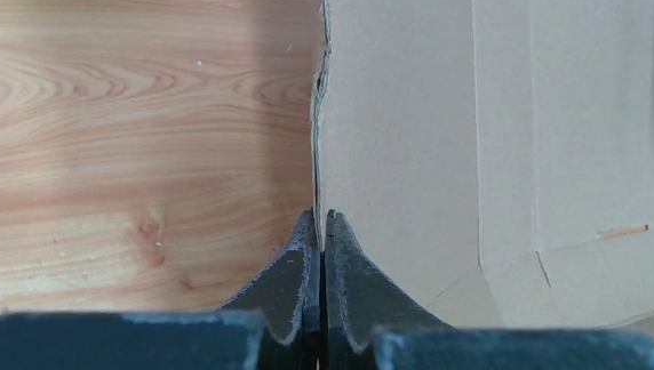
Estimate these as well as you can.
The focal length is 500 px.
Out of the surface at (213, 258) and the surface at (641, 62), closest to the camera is the surface at (213, 258).
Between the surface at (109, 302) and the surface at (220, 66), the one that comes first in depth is the surface at (109, 302).
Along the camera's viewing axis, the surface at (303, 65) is 34 centimeters out.
